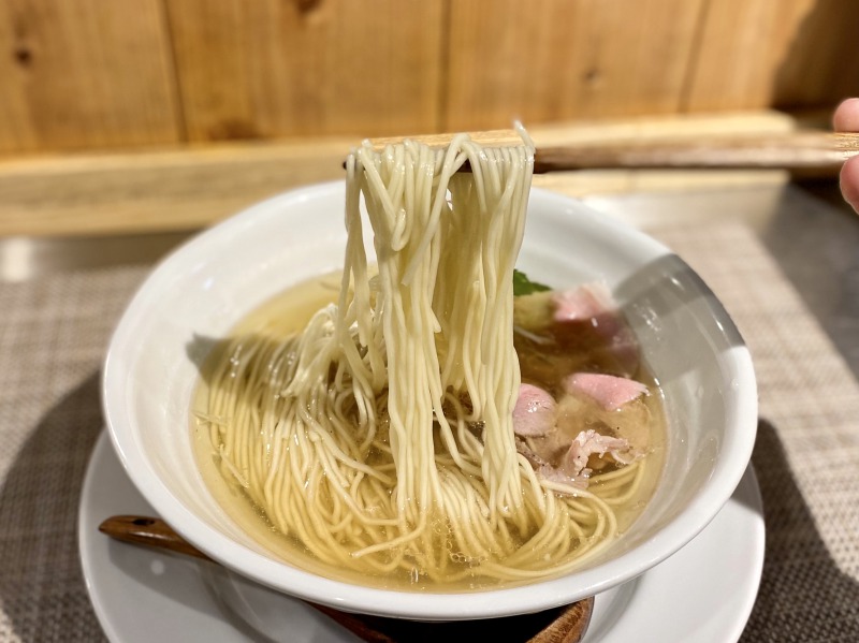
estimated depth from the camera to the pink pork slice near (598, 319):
443 mm
